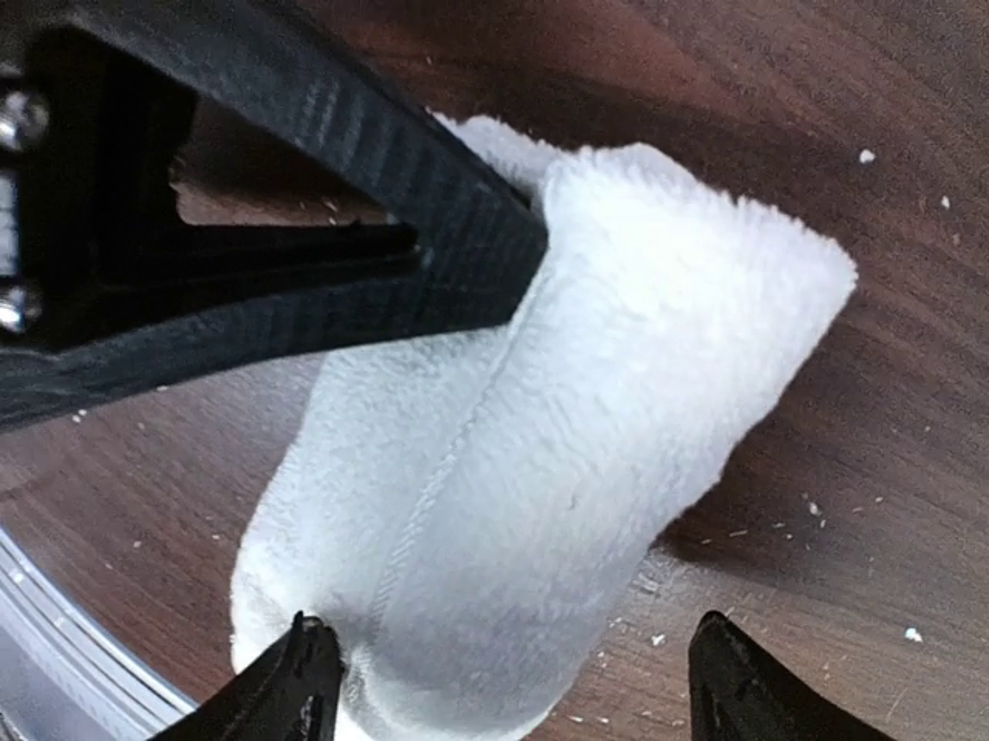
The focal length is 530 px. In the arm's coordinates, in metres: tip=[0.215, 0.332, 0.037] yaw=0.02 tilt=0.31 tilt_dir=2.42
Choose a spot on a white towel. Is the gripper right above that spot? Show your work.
White towel: pixel (489, 466)
Going straight down, the gripper lands at: (510, 647)
Error right in the image ≈ -0.001 m
Error up in the image ≈ 0.042 m
Image right, in the arm's axes = (cos(yaw), sin(yaw)) = (cos(0.02), sin(0.02)) = (1.000, 0.020)
Image up, in the arm's axes = (-sin(yaw), cos(yaw)) = (-0.020, 1.000)
Move = error right × image right + error up × image up = -0.001 × (1.000, 0.020) + 0.042 × (-0.020, 1.000) = (-0.002, 0.042) m
New position = tip + move = (0.215, 0.332) + (-0.002, 0.042) = (0.213, 0.374) m
Length of the move = √((-0.002)² + 0.042²) = 0.042 m
Lined up (within 0.02 m)? 0.042 ≥ 0.02, so no
